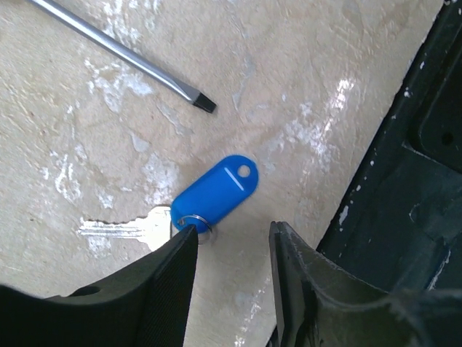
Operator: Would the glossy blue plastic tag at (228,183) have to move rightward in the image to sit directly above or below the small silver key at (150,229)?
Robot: no
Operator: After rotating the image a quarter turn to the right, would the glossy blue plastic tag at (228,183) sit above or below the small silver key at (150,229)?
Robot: below
